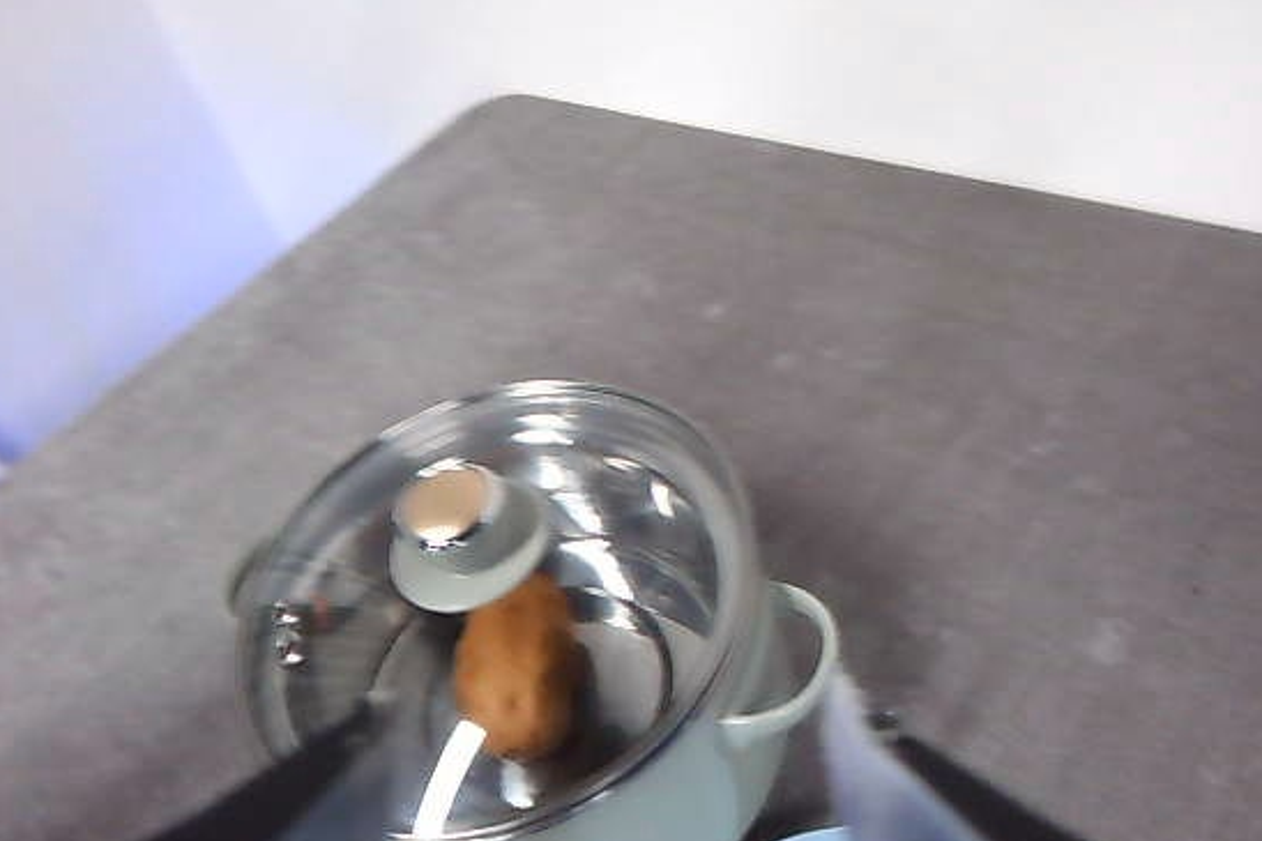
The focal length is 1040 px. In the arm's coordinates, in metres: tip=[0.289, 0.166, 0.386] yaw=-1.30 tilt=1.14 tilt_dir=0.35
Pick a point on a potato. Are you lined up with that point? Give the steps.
Potato: at (521, 664)
Spot straight below the gripper: below the picture
Gap right in the picture ~ -0.092 m
Gap up in the picture ~ 0.206 m
Picture right, in the arm's axes = (cos(yaw), sin(yaw)) = (cos(-1.30), sin(-1.30)) = (0.267, -0.964)
Picture up, in the arm's axes = (-sin(yaw), cos(yaw)) = (0.964, 0.267)
Move = gap right * picture right + gap up * picture up = -0.092 * (0.267, -0.964) + 0.206 * (0.964, 0.267) = (0.174, 0.144) m
Target = tip + move = (0.289, 0.166) + (0.174, 0.144) = (0.463, 0.310) m
Distance to move = sqrt(0.174**2 + 0.144**2) = 0.226 m
Lined up (within 0.02 m)? 0.226 >= 0.02, so no
